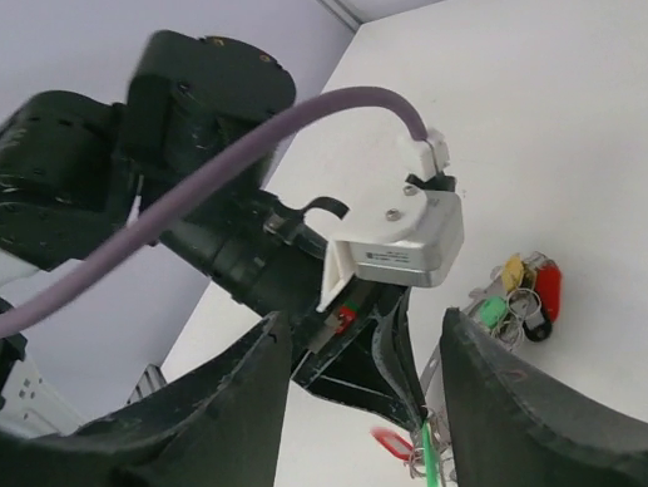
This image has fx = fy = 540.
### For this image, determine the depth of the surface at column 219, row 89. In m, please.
0.240 m

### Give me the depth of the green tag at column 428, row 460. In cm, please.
33.2 cm

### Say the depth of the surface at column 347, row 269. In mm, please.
243 mm

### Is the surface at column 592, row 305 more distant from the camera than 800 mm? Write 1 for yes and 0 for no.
0

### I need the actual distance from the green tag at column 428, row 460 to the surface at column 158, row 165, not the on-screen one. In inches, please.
9.2 in

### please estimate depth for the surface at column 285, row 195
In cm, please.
87.8 cm

